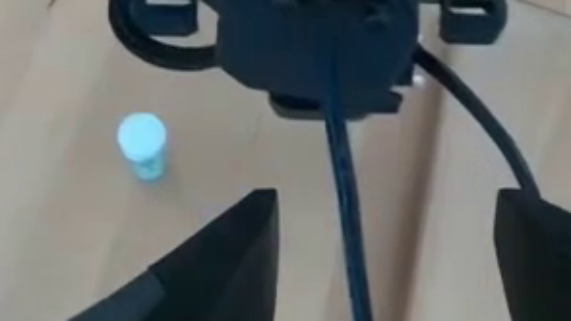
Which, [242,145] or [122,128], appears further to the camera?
[242,145]

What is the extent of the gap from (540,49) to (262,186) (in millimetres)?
223

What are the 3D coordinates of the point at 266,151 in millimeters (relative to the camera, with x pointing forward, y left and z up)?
(434, 13, 7)

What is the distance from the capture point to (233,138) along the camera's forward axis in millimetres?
434

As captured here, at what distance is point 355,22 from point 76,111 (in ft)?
0.988

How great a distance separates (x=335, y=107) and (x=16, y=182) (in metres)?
0.285

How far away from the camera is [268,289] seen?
0.326 ft

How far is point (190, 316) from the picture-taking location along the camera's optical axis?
0.066 metres

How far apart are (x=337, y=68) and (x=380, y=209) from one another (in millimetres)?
258

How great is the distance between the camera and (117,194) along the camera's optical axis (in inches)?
16.22

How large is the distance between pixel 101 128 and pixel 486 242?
0.856 ft

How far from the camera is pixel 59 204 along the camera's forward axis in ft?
1.331

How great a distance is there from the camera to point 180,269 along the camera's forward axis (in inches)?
2.99

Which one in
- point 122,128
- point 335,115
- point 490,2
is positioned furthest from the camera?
point 122,128

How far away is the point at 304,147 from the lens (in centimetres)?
43.8

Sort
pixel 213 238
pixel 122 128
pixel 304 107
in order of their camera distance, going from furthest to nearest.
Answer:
pixel 122 128
pixel 304 107
pixel 213 238

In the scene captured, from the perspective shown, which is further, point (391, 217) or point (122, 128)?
point (391, 217)

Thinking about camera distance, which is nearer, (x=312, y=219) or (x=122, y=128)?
(x=122, y=128)

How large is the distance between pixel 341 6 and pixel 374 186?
0.920 ft

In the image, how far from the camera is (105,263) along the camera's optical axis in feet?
1.307

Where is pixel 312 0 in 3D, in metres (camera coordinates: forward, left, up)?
(0.165, -0.007, 0.043)

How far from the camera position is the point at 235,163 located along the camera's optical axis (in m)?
0.428

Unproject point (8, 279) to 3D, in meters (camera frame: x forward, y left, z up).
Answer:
(0.388, 0.165, -0.070)
